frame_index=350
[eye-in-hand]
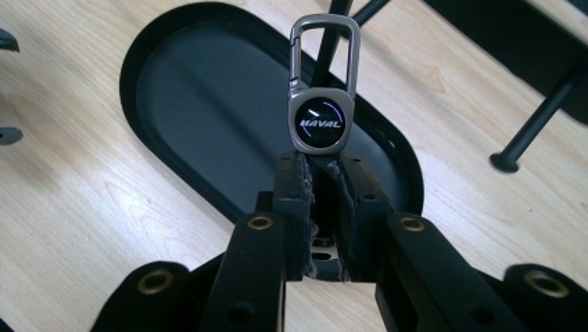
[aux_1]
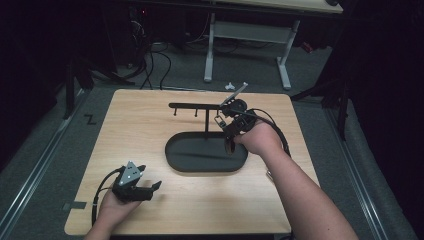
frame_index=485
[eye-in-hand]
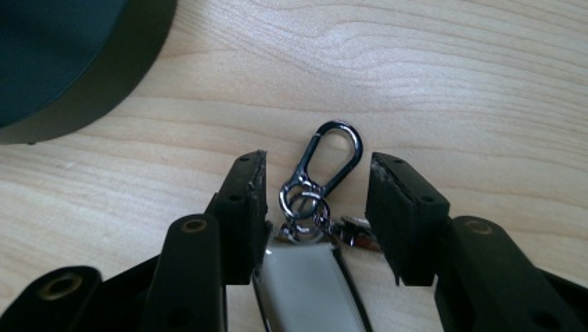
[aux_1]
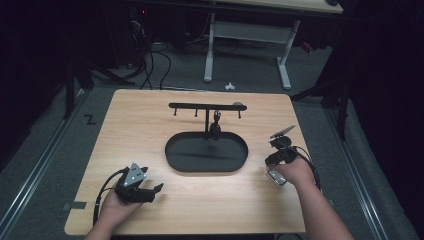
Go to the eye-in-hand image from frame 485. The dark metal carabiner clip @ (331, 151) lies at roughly 129 mm from the camera.
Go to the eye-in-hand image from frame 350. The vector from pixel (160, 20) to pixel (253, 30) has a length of 84 mm.
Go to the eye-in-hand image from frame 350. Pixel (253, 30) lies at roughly 296 mm from the camera.
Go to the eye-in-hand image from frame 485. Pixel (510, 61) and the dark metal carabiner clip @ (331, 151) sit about 85 mm from each other.
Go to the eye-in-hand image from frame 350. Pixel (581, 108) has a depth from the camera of 105 mm.
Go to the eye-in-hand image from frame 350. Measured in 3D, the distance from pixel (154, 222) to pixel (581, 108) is 291 mm.
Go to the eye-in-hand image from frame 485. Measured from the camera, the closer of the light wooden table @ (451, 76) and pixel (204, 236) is pixel (204, 236).
